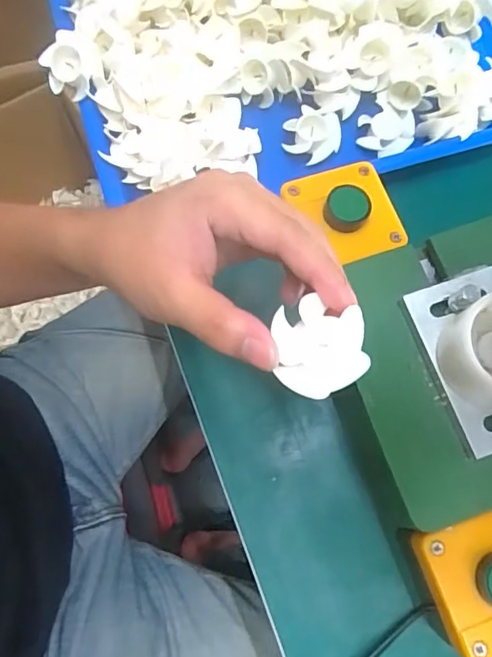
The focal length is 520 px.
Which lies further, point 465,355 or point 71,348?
point 71,348

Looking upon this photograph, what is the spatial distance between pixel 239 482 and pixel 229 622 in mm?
224

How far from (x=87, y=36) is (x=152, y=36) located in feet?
0.156

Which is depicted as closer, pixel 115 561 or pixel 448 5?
pixel 448 5

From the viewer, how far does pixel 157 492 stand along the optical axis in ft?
2.984

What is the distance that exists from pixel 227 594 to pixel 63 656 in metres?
0.159

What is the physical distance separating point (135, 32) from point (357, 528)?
39.2cm

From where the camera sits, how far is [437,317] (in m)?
0.305

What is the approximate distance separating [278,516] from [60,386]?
27.2 centimetres

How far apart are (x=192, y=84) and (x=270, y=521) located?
1.034 ft

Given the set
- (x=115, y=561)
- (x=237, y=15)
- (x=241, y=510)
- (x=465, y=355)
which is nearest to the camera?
(x=465, y=355)

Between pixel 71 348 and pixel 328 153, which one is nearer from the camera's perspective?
pixel 328 153

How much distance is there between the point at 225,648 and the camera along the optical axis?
0.467 m

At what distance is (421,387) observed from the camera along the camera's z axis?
302 millimetres

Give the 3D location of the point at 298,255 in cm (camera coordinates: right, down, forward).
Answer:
(2.3, -3.2, 22.5)

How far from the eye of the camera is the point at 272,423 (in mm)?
353

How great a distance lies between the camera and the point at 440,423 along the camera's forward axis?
0.296m

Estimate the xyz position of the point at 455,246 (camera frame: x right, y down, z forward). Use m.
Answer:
(0.135, -0.053, 0.332)

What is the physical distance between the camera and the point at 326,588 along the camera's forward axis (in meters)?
0.327

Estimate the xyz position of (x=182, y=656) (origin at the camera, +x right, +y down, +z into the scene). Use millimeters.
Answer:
(-56, 288, 455)

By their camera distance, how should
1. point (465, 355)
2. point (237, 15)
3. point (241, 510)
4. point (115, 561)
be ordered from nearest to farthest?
1. point (465, 355)
2. point (241, 510)
3. point (237, 15)
4. point (115, 561)

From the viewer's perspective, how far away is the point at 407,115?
39.8 centimetres

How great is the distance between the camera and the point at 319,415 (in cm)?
35.5
